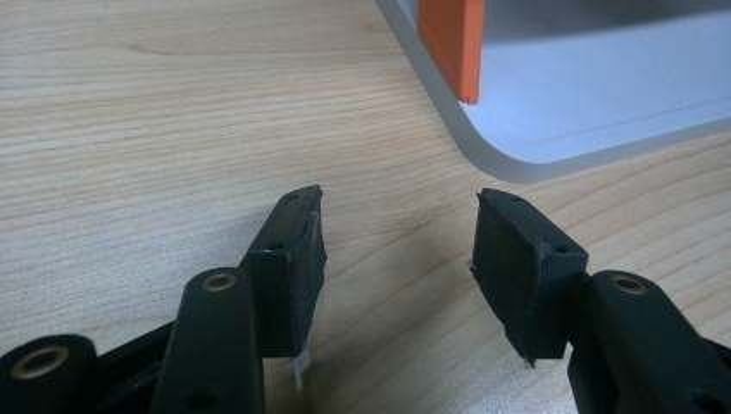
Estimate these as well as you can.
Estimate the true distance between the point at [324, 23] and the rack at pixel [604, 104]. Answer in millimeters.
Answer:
120 millimeters
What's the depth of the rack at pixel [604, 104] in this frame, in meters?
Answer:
0.151 meters
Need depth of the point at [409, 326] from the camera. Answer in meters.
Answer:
0.104 meters
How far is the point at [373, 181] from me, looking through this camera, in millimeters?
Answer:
124 millimeters
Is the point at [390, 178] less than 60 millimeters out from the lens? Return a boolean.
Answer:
False
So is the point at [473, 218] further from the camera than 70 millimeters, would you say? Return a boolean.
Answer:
True
